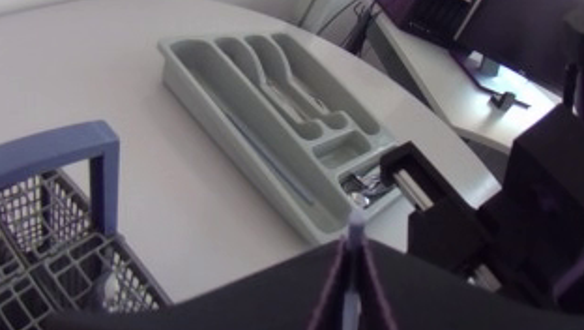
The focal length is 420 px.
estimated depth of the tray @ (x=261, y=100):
57 centimeters
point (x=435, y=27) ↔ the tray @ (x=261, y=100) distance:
98 centimeters
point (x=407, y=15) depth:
126 centimeters
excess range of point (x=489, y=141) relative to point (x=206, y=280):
60 centimeters
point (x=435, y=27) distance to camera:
132 centimeters
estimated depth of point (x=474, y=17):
110 centimeters
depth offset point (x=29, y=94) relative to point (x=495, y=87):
-87 centimeters
